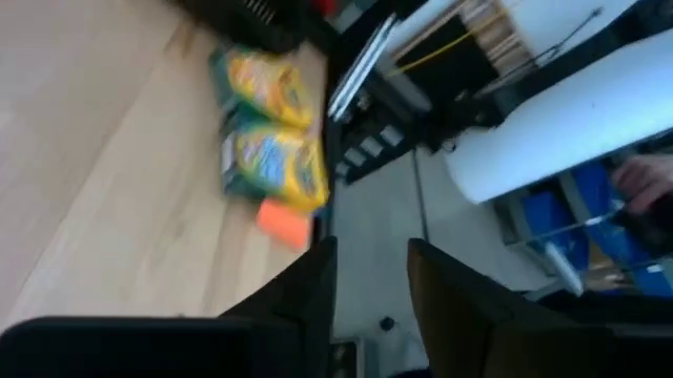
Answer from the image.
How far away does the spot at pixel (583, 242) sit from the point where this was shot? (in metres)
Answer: I'd estimate 3.449 m.
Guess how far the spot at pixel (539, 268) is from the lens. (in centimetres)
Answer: Somewhere near 406.6 cm.
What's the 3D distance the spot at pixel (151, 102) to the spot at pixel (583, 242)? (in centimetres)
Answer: approx 417.1 cm
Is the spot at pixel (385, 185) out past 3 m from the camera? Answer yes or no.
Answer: No.
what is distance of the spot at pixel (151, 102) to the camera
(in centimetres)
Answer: Looks like 27.3 cm.
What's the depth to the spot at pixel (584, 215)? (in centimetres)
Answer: 313.5 cm, roughly.
